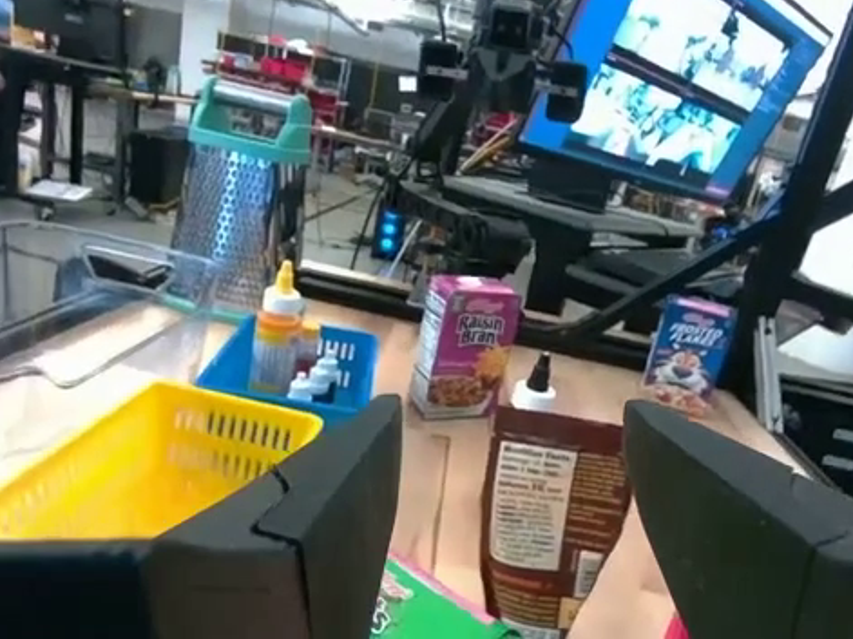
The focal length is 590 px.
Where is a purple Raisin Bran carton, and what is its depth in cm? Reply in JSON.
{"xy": [469, 343], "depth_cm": 53.1}
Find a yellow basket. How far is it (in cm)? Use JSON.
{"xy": [131, 462], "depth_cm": 34.4}
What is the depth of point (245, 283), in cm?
63.0
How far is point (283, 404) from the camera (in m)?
0.384
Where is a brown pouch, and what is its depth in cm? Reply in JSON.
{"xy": [538, 505], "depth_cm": 29.7}
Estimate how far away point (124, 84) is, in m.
3.434
